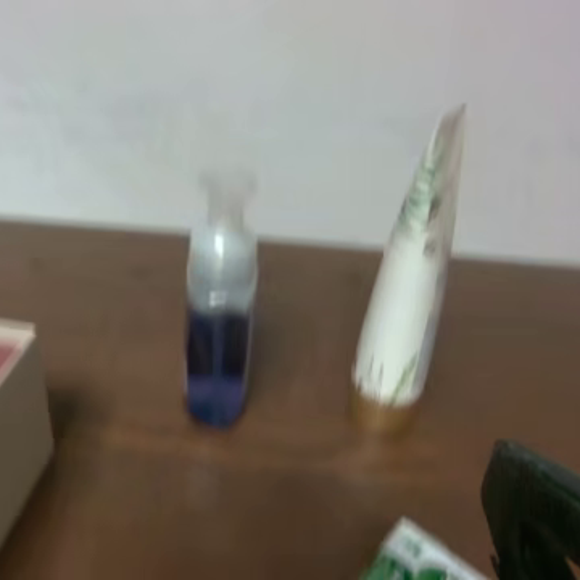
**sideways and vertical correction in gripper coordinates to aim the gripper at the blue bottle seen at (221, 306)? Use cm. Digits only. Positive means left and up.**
(0.3, -6.8)

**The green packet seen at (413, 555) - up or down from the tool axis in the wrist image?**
down

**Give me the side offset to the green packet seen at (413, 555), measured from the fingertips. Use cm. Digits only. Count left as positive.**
-9.0

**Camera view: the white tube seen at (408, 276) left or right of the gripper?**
right

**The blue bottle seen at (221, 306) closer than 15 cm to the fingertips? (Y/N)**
N

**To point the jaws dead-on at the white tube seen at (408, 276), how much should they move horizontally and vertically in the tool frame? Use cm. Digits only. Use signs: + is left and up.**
(-10.6, -4.9)

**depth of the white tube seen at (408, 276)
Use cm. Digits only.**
30.4

